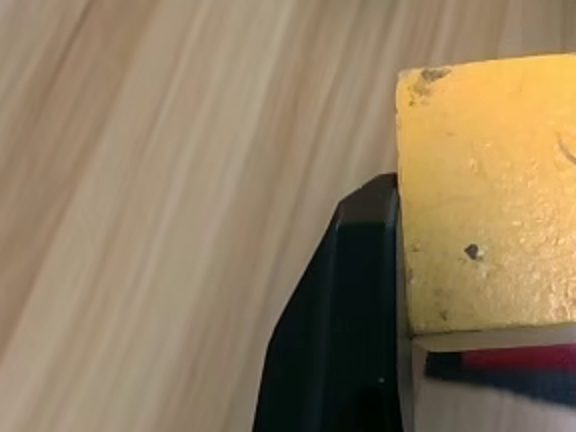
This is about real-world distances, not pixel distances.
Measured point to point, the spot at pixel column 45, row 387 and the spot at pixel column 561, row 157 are 20.4 cm apart.
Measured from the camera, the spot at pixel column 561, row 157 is 11.3 cm away.
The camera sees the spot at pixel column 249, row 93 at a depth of 29.2 cm.
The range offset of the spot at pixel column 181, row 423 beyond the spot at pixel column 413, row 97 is 13.3 cm.
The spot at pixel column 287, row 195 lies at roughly 27.5 cm from the camera.
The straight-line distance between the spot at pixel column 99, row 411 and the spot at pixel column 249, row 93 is 11.7 cm.
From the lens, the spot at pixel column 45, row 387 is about 27.0 cm away.
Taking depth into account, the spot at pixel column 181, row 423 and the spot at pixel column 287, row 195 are 8.0 cm apart.
